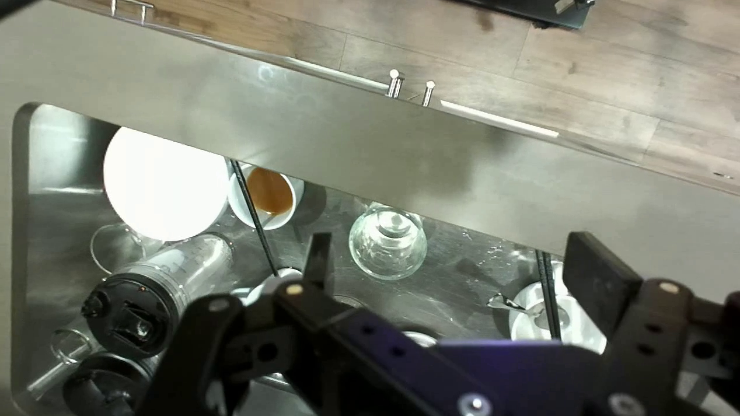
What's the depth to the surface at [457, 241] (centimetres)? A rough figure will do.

59 centimetres.

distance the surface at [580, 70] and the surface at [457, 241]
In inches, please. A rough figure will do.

34 inches.

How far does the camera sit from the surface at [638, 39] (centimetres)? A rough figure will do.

114 centimetres.

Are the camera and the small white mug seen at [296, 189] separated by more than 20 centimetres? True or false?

True.

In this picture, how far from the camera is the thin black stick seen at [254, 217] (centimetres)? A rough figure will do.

54 centimetres.

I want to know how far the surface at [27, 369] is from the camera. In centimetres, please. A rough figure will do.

54 centimetres.

